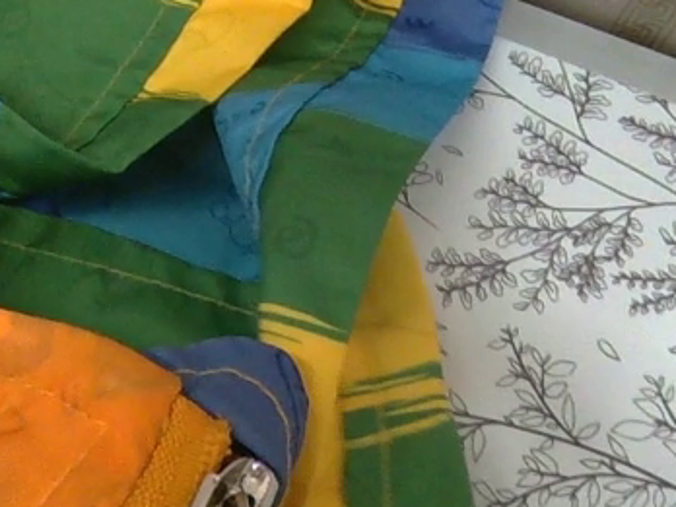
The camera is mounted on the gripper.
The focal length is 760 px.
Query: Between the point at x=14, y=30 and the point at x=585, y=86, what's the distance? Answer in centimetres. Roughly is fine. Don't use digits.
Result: Fourteen centimetres.
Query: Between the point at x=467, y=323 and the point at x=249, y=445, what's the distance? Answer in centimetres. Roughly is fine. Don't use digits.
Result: Nine centimetres.
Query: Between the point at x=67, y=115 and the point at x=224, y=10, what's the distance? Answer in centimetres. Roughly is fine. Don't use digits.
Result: Four centimetres.
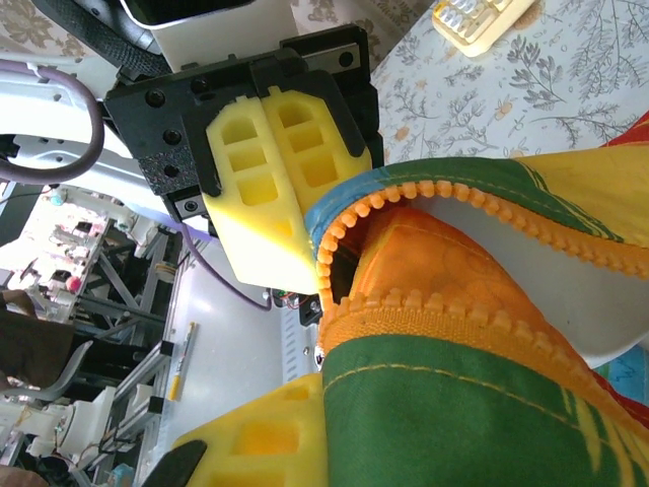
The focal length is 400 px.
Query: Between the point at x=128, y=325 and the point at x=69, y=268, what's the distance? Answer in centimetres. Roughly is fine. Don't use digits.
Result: Seventy-seven centimetres.
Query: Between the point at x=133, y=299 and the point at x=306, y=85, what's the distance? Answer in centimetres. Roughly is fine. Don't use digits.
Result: Three hundred ninety-eight centimetres.
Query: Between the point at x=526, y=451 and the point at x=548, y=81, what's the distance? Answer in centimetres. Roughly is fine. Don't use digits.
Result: Thirty-six centimetres.
